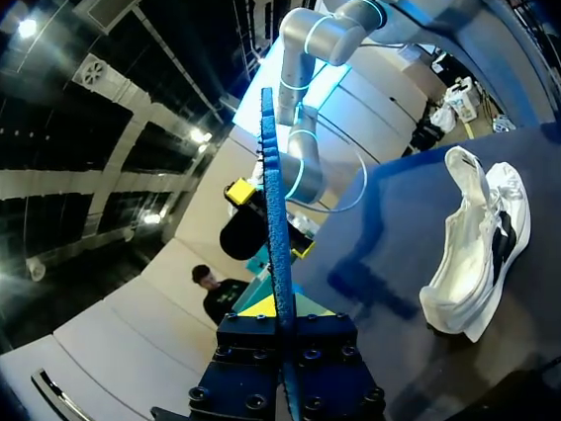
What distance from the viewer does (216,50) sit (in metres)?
3.30

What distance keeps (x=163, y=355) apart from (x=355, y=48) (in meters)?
2.42

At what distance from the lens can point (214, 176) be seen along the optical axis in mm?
2464

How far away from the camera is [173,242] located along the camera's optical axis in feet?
8.91

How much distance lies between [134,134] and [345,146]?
372.6 cm

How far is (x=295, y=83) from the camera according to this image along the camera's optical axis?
0.48 metres

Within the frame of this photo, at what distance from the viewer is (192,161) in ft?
16.67

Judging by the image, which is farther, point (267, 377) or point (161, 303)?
point (161, 303)

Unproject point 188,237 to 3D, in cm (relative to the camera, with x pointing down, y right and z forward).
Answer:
(37.5, -129.0, 271.7)

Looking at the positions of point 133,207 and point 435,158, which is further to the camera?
point 133,207

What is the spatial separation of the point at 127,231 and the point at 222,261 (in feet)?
11.68

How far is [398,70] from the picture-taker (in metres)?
2.12

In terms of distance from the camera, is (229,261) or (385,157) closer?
(385,157)

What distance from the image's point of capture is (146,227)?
16.566ft

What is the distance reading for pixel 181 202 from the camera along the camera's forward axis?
5220 millimetres

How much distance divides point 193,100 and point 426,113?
14.619 ft

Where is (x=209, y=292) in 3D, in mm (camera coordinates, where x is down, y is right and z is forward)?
(798, -707, 1869)

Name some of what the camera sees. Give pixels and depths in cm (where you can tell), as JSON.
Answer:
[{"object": "insole", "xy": [276, 239], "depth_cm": 8.5}, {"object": "shoe", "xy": [479, 258]}]
